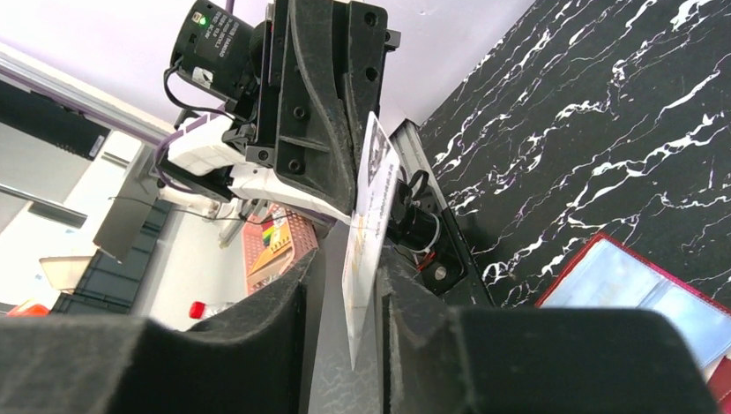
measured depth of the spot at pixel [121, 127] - 70.2 cm.
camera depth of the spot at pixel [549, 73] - 53.7 cm.
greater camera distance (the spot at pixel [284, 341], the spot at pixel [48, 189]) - The spot at pixel [48, 189].
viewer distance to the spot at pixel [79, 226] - 250.1 cm.
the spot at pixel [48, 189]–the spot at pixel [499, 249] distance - 304.3 cm.
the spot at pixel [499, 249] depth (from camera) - 48.1 cm.
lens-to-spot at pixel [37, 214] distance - 240.9 cm.
